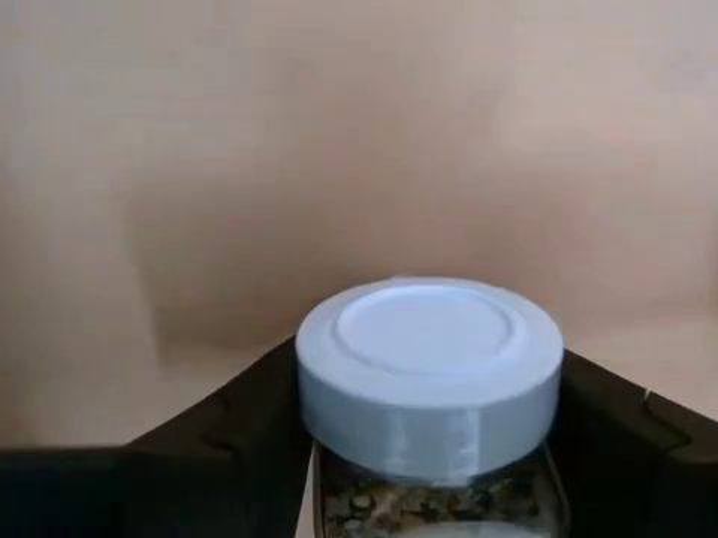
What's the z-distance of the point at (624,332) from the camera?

119 millimeters

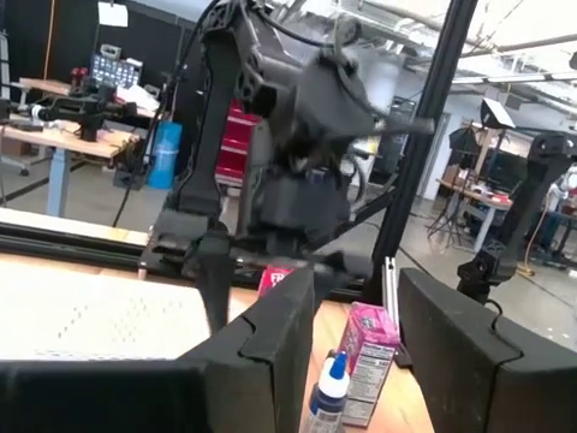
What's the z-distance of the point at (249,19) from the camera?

464 millimeters

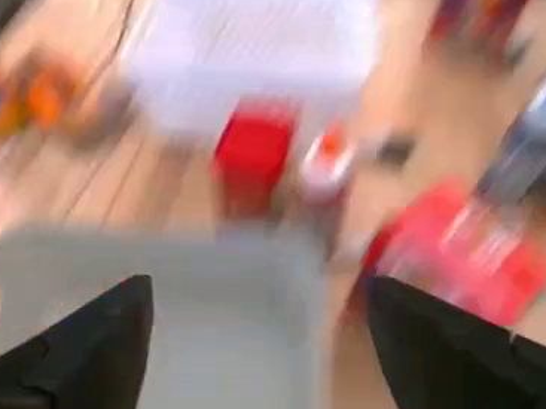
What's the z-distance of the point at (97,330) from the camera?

74 millimeters

